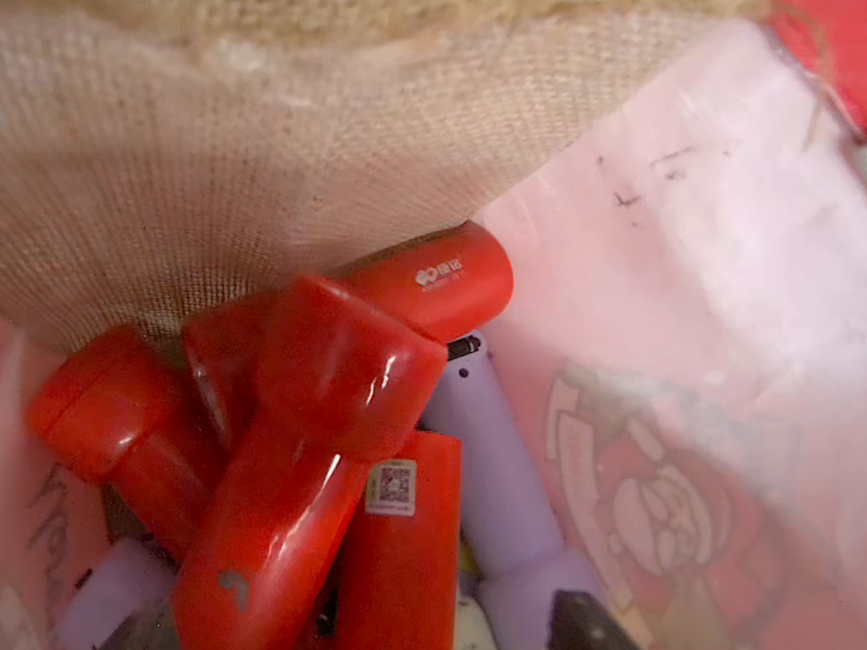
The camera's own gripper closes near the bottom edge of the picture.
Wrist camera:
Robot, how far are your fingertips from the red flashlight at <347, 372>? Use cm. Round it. 5cm
